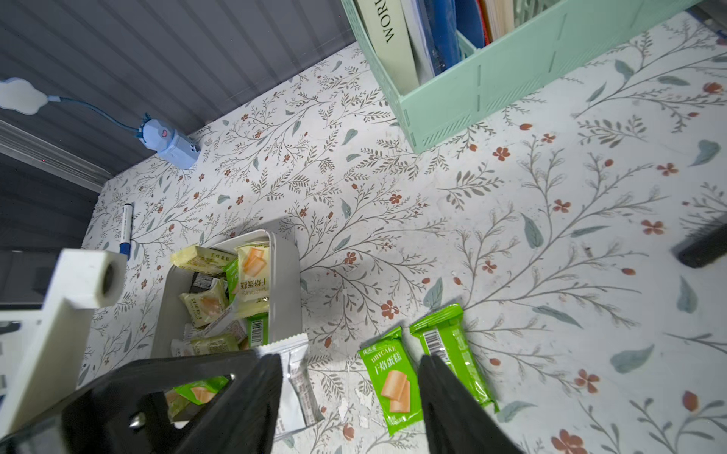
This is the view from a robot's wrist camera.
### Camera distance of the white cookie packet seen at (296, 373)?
The camera is 17.0 cm from the white cookie packet seen at (296, 373).

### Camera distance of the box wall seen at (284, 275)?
The camera is 31.1 cm from the box wall seen at (284, 275).

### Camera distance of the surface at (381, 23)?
The camera is 28.2 cm from the surface at (381, 23).

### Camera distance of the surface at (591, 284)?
The camera is 22.1 cm from the surface at (591, 284).

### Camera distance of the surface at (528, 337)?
The camera is 22.5 cm from the surface at (528, 337).

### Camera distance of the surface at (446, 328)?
The camera is 23.8 cm from the surface at (446, 328).

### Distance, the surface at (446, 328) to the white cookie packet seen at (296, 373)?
About 14.3 cm, straight-line.

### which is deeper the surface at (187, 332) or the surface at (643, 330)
The surface at (187, 332) is the farther one.

